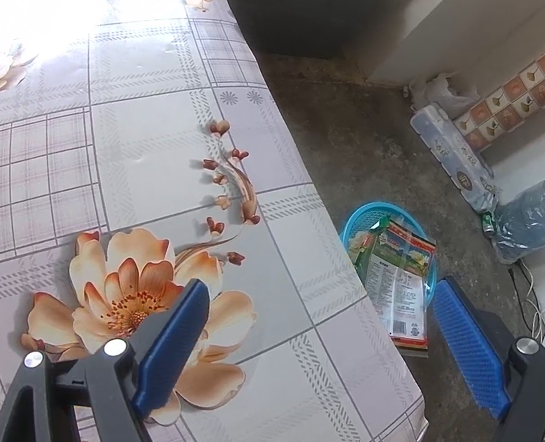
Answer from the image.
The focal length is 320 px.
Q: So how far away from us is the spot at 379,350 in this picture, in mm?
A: About 212 mm
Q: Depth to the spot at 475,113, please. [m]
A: About 1.152 m
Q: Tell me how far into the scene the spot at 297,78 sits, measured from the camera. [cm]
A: About 103.5 cm
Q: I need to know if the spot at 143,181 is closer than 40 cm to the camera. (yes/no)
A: Yes
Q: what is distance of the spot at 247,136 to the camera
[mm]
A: About 240 mm
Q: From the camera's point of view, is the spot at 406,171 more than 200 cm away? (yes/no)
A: No
